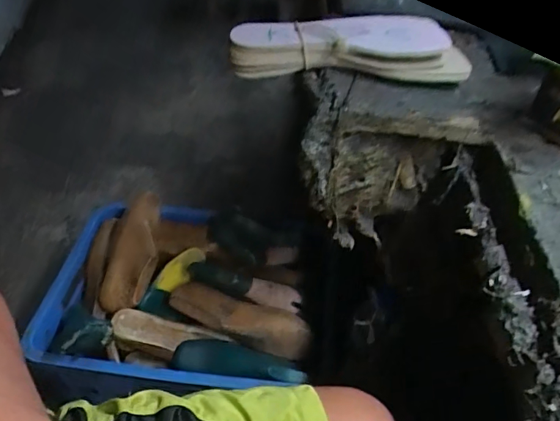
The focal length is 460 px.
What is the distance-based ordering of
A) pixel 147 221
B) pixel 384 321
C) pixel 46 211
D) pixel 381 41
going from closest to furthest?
pixel 381 41 < pixel 384 321 < pixel 147 221 < pixel 46 211

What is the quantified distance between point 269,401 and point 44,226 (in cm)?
106.8

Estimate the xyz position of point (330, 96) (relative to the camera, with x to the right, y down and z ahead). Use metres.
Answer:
(0.051, -0.114, 0.457)

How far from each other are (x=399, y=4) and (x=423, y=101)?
0.688 feet

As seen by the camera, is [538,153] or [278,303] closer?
[538,153]

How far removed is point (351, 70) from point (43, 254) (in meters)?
1.139

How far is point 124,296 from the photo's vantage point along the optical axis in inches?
32.04

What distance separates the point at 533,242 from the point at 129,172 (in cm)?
149.9

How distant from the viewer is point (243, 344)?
2.543 feet

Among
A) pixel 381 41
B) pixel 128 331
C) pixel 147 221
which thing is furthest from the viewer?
pixel 147 221

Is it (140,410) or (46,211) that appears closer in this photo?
(140,410)

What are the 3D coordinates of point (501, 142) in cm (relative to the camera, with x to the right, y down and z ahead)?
(21.2, -6.5, 43.6)

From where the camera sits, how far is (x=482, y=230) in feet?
1.364

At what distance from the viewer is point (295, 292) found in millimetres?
831

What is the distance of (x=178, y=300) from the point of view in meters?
0.784

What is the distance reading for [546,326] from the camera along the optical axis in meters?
0.326

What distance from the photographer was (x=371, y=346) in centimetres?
69.0

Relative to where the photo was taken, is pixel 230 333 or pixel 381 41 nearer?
pixel 381 41

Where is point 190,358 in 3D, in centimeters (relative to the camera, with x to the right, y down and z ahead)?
(-15.1, 24.8, 76.6)

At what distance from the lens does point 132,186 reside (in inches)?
64.88

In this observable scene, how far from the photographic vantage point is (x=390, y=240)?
578mm

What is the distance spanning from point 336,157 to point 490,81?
8.05 inches
